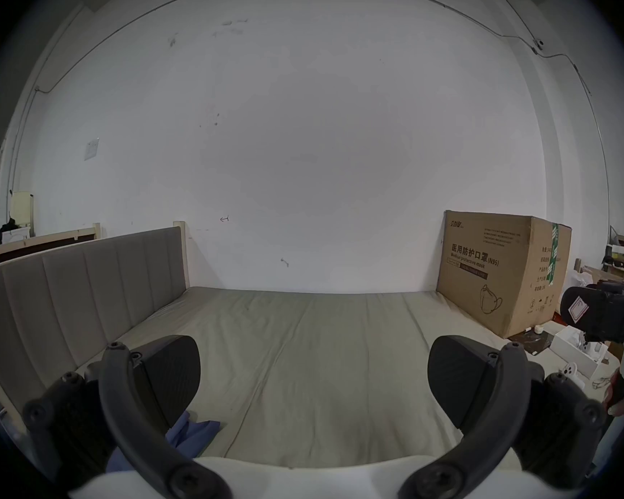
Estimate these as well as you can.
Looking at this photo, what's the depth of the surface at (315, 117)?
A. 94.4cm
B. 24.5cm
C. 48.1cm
A. 94.4cm
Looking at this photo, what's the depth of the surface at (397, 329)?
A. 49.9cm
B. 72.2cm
B. 72.2cm
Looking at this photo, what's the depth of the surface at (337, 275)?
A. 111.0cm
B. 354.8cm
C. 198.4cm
A. 111.0cm
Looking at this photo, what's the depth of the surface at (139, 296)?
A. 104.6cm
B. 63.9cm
B. 63.9cm
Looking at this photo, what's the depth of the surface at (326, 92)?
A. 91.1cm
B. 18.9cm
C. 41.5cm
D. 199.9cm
A. 91.1cm
